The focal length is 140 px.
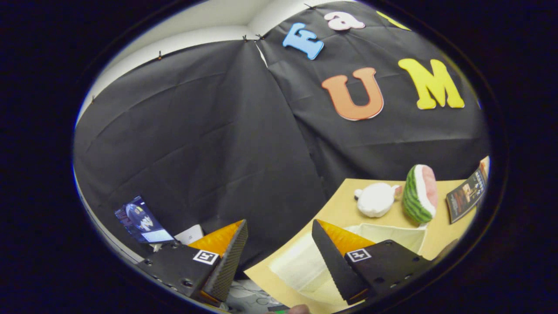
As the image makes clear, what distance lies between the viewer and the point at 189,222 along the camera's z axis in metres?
0.668

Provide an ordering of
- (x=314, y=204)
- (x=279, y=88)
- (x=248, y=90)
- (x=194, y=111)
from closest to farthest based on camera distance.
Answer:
(x=194, y=111) → (x=248, y=90) → (x=279, y=88) → (x=314, y=204)

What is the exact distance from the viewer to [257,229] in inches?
32.94

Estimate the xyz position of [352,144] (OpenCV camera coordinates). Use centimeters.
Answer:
(40.5, -10.1, 75.2)

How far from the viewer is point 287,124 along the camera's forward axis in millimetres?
899

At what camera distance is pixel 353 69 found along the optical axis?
52.2 cm

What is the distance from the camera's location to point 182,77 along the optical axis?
56.5cm

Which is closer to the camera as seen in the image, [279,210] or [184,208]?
[184,208]

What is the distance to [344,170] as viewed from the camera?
2.865 feet

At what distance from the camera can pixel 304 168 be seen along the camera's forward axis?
958 millimetres

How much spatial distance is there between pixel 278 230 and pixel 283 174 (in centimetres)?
48.8

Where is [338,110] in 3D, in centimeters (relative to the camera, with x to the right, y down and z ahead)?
(32.0, -32.2, 72.1)

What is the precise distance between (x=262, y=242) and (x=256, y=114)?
1.020 metres

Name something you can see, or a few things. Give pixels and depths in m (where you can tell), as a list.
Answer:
- worktop (340, 205): 0.604 m
- white card (190, 233): 0.653 m
- pale ceiling (209, 26)
- dark cloth wall (195, 139): 0.676 m

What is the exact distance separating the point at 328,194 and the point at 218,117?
1.005 m

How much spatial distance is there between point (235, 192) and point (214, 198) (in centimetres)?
14.3

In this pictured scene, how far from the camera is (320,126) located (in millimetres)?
844

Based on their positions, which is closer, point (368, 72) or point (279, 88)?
point (368, 72)
